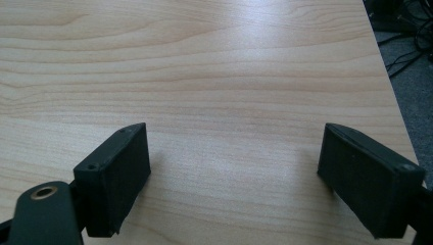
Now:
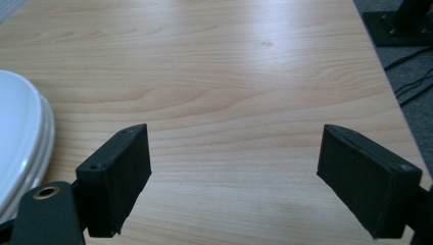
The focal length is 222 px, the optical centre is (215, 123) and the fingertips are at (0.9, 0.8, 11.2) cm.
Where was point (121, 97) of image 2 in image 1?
[41, 21]
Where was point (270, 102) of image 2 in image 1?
[231, 38]
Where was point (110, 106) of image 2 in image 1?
[25, 31]
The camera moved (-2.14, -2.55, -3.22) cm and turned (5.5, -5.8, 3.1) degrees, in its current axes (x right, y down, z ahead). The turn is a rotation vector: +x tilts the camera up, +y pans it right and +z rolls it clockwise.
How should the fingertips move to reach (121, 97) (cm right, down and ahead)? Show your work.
Match in image 1: (41, 21)
Lens distortion: small
Without the rotation = (41, 21) rotated by (-5.5, 5.8, -3.1) degrees = (76, 60)
Parallax in x = 76 - 121 = -45 px
Pixels from centre = 76 - 215 = -139 px
Depth = (focal length * move right - pixels from centre * move ahead) / parallax = (222 * (-2.14) - (-139) * (-3.22)) / (-45) = (-475.08 - 447.58) / (-45) = -922.66 / (-45) = 20.5 cm
Right of the camera = (x - centre x) * depth / focal length = (121 - 215) * 20.5 / 222 = -8.7 cm
Down from the camera = (y - centre y) * depth / focal length = (97 - 123) * 20.5 / 222 = -2.4 cm
From the fingertips = (right, down, depth) - fingertips = (-8.7, -2.4, 20.5) - (0.9, 0.8, 11.2) = (-9.6, -3.2, 9.3) cm
Between the fingers? no
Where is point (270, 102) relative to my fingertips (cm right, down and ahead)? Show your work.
Match in image 1: (231, 38)
Lens distortion: small
Without the rotation = (231, 38) rotated by (-5.5, 5.8, -3.1) degrees = (249, 60)
Parallax in y = 60 - 102 = -42 px
Pixels from centre = 60 - 123 = -63 px
Depth = (focal length * move down - pixels from centre * move ahead) / parallax = (222 * (-2.55) - (-63) * (-3.22)) / (-42) = (-566.1 - 202.86) / (-42) = -768.96 / (-42) = 18.3 cm
Right of the camera = (x - centre x) * depth / focal length = (270 - 215) * 18.3 / 222 = 4.5 cm
Down from the camera = (y - centre y) * depth / focal length = (102 - 123) * 18.3 / 222 = -1.7 cm
From the fingertips = (right, down, depth) - fingertips = (4.5, -1.7, 18.3) - (0.9, 0.8, 11.2) = (3.6, -2.5, 7.1) cm
Between the fingers? no
